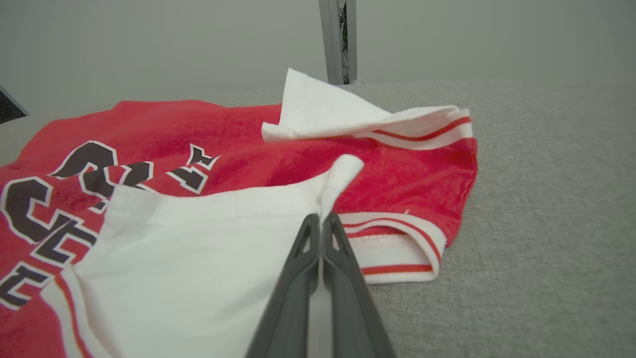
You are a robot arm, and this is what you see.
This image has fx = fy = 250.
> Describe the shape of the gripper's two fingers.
Long and tapering to narrow tips
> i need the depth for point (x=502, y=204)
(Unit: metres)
0.136 meters.
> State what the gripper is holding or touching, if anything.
A pinched bit of white fabric
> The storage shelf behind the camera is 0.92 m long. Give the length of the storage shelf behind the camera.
The storage shelf is 0.92 m long.
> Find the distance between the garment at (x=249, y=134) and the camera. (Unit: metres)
0.193 meters.
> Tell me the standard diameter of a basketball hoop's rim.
18 inches (about 46 cm)
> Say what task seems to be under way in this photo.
Folding or spreading out clothing
